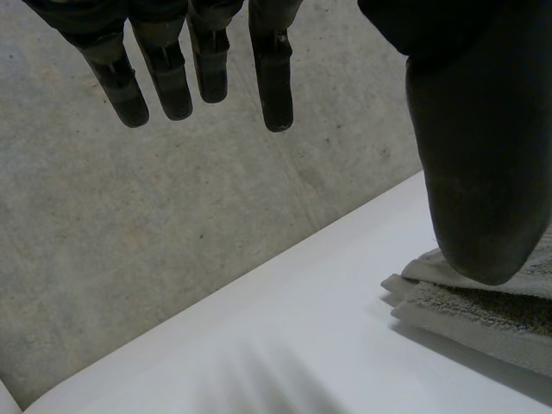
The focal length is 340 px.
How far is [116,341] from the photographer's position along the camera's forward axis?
56.1 cm

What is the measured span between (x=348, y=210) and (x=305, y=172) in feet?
0.40

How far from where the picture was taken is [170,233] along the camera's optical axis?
1.933 feet

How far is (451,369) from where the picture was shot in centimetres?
20.5

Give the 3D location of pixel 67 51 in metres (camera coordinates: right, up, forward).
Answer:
(-0.336, 0.255, 0.539)

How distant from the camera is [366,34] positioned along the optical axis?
2.345 ft

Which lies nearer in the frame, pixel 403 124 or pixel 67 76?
pixel 67 76

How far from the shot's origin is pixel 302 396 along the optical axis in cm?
24.2

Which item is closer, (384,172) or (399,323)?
(399,323)

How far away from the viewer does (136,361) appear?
462mm

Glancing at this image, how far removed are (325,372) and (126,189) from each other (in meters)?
0.45

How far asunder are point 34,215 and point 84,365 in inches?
9.99

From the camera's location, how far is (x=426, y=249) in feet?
1.23

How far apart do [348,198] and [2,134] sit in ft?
1.99

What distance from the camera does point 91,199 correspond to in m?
0.55

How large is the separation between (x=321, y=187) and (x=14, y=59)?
55.2cm

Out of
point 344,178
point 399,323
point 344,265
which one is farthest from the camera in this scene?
point 344,178

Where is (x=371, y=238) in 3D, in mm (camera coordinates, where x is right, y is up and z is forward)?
(138, -42, 494)

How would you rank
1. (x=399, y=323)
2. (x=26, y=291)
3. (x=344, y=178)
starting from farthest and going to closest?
(x=344, y=178) > (x=26, y=291) > (x=399, y=323)

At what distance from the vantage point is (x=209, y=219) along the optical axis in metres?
0.61

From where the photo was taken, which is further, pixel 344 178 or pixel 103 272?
pixel 344 178

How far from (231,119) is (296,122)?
12.8 centimetres

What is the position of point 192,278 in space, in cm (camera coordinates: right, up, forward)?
(-14.9, -12.1, 60.0)
